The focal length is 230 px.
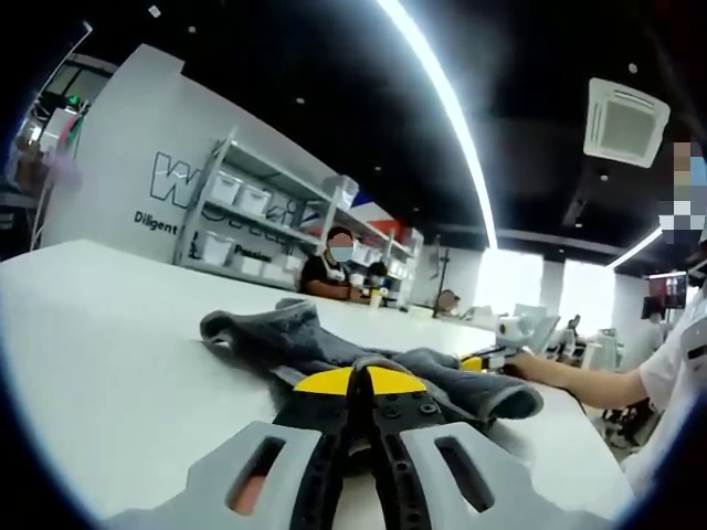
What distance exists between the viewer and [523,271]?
478.4cm

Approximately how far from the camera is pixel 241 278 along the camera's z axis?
2232 mm

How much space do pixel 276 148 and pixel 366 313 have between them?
2.706m

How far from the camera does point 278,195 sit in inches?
116.83

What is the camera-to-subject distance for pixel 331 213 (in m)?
2.855

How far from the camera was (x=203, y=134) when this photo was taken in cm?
193.2

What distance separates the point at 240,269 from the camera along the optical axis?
2147mm

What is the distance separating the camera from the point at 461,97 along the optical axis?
1850mm

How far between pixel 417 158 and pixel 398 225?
105.22 inches

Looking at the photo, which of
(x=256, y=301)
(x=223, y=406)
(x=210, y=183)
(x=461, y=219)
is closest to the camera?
(x=223, y=406)

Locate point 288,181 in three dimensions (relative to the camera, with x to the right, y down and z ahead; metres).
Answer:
(-0.807, -0.976, 2.542)

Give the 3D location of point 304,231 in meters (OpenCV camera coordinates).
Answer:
(-0.781, -0.494, 3.343)

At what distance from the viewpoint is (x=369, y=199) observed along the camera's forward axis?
15.391ft

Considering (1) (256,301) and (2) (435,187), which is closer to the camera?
(1) (256,301)

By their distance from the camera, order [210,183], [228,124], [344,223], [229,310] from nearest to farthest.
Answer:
[229,310] → [210,183] → [228,124] → [344,223]

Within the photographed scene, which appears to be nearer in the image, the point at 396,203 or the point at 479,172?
the point at 479,172

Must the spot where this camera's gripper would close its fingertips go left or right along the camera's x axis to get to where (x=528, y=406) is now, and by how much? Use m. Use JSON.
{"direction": "right", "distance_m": 0.136}

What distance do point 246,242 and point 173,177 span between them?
1.245 m

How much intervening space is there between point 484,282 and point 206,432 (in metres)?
6.210

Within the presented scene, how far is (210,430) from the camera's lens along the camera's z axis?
98 millimetres

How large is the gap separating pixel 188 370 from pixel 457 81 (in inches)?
105.90

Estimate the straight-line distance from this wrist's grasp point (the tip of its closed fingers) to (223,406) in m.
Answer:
0.112

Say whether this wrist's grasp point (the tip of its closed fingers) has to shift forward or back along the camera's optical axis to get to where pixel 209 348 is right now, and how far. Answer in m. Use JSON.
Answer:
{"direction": "forward", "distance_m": 0.096}

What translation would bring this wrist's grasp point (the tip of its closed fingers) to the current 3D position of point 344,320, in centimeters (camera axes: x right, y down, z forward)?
(-4.3, 13.3, 63.5)

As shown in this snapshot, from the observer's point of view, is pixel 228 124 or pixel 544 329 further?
pixel 228 124

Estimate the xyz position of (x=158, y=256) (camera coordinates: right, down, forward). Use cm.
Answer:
(-209.5, -8.9, 180.3)

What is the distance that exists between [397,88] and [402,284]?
4146 millimetres
